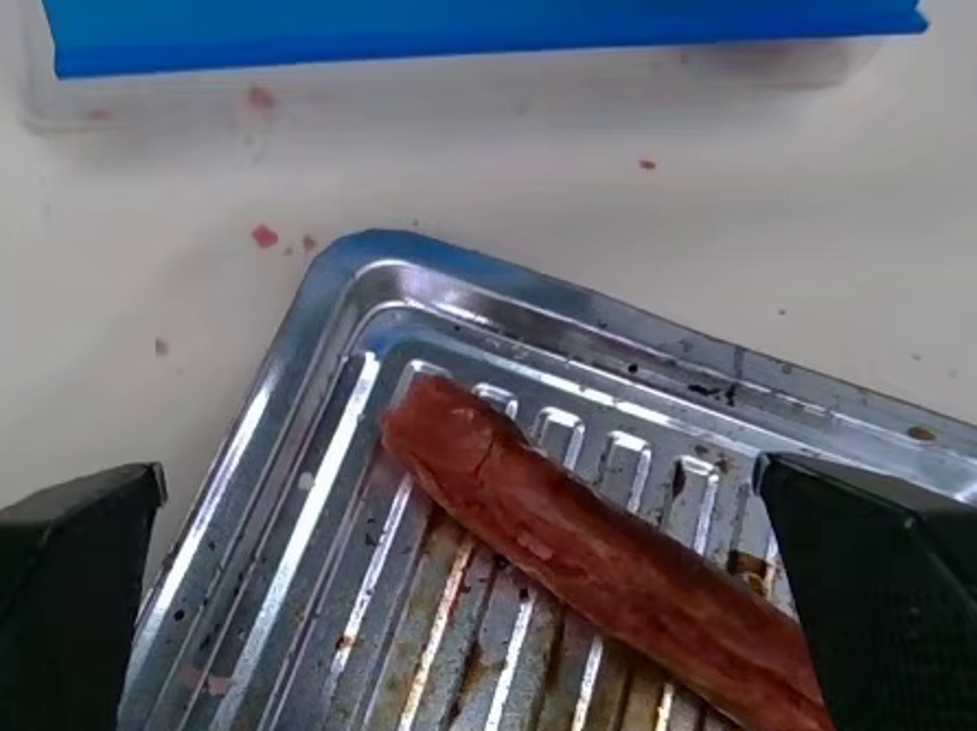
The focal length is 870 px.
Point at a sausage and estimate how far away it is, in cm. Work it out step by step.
Position in the image: (647, 589)
Edge pixels: (604, 634), (671, 539)
Size in pixels = √((671 - 604)² + (634 - 539)²) = 116 px
True size ≈ 1.9 cm
Distance = focal length × true size / size in pixels = 870 × 1.9 / 116 = 14.2 cm
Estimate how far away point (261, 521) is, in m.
0.14
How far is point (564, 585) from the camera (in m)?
0.14
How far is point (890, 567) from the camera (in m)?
0.07
